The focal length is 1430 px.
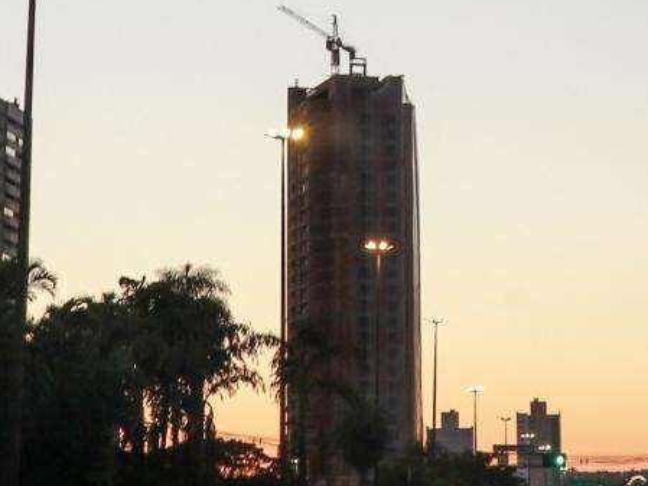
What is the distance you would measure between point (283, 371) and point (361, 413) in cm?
1813

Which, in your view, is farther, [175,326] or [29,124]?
[175,326]

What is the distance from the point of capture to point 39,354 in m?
51.0

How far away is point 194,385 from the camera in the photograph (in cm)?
5524

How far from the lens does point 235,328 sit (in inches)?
2300

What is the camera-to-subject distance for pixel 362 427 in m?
77.3

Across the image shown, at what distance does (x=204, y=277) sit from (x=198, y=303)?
2067 mm

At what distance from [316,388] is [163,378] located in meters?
9.47

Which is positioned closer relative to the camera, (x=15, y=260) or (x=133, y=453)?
(x=15, y=260)

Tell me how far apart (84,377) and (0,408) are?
3.82 meters

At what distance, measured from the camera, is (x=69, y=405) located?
166 feet

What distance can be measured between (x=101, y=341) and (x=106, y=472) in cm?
599

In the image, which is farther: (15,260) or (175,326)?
(175,326)

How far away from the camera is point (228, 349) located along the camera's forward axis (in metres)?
57.9

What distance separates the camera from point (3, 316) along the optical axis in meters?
49.0

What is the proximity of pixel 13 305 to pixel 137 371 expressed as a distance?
593 cm

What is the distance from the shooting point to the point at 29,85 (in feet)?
137

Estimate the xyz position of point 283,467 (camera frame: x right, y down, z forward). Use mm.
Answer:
(-1668, 9284, 58664)

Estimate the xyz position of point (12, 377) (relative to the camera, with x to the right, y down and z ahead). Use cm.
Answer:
(-900, 388, 4140)

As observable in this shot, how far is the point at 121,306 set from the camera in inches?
2254

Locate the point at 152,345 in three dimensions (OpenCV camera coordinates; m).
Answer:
(-6.59, 3.93, 54.86)
